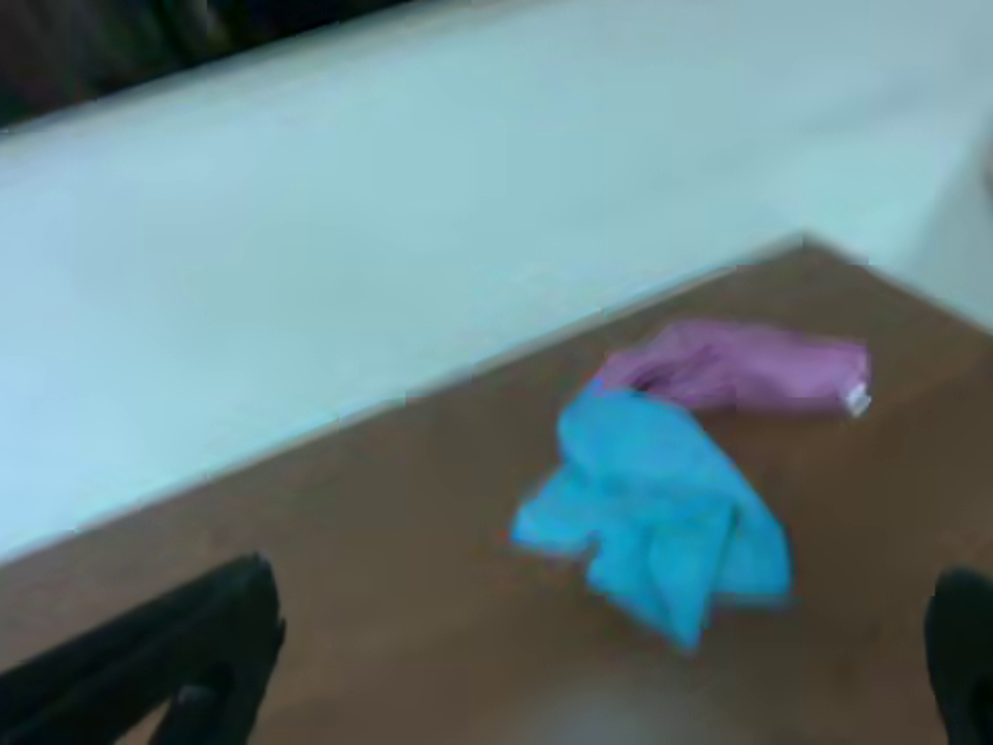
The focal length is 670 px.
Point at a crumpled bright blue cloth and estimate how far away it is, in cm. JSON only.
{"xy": [658, 508], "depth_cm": 54.5}
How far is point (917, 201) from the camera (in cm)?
95.0
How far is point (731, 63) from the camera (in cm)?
76.8
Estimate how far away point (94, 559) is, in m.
0.69
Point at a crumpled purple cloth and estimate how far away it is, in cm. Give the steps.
Pixel: (739, 365)
Edge pixels: (607, 361), (872, 370)
Size in the image = sqrt((872 - 607)**2 + (370 - 361)**2) = 265 px
True size ~ 25.4 cm
Distance from the camera = focal length * true size / size in the image = 670 * 25.4 / 265 = 64.2 cm
